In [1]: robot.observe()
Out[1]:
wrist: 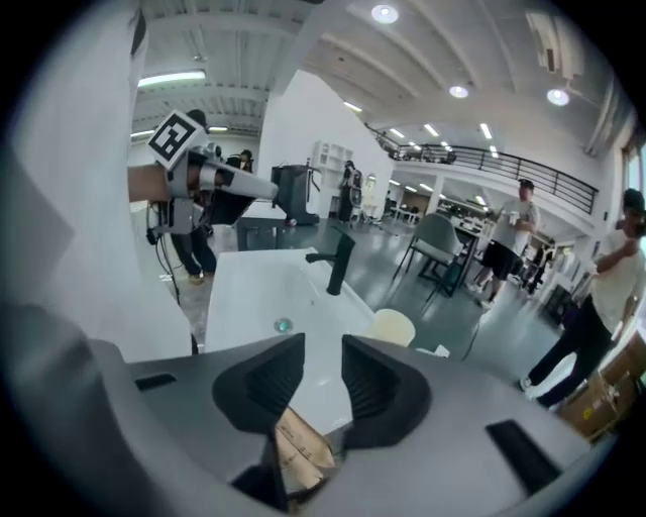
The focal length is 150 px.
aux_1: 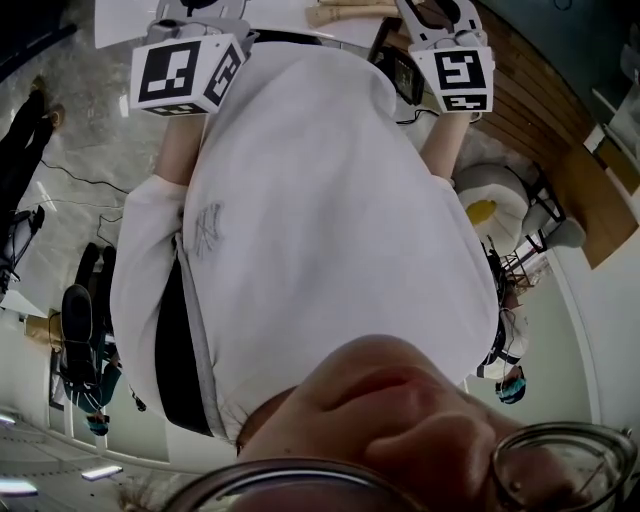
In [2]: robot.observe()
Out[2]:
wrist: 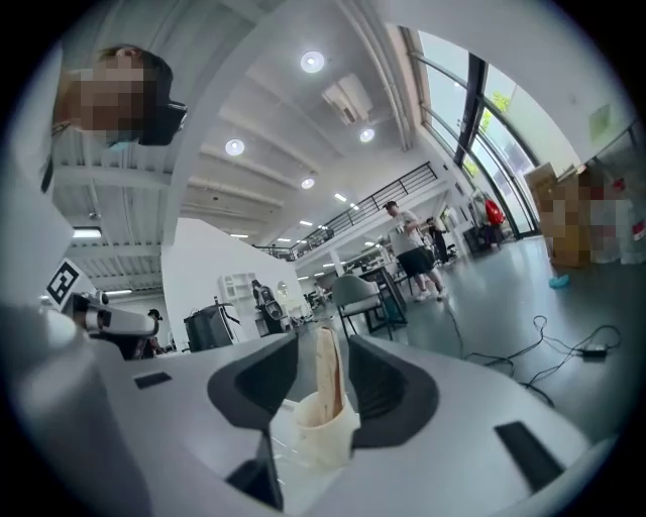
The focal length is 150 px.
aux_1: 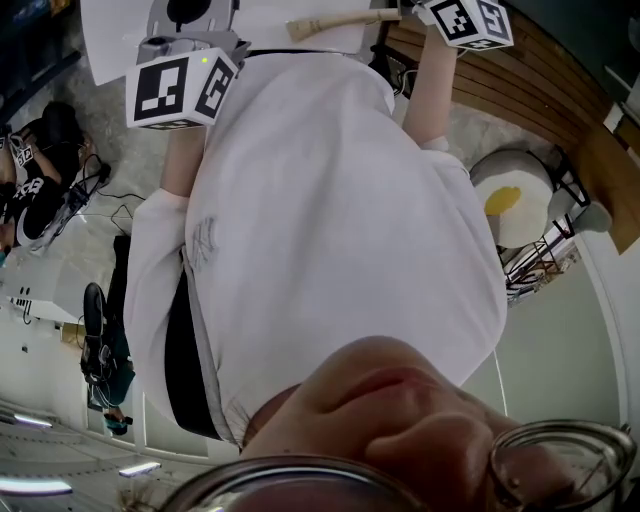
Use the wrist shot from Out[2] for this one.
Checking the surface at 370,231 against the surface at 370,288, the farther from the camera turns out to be the surface at 370,231.
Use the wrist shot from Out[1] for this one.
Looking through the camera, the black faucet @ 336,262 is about 0.40 m away.
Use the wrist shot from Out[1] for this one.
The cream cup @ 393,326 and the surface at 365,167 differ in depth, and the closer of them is the cream cup @ 393,326.
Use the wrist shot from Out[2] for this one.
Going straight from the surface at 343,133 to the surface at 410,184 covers 3.28 m.
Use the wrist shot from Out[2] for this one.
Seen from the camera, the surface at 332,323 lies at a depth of 3.21 m.
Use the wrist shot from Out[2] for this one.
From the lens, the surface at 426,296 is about 2.21 m away.
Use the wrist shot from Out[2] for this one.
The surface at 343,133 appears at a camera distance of 4.93 m.
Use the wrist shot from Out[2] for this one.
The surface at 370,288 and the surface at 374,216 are 5.07 m apart.
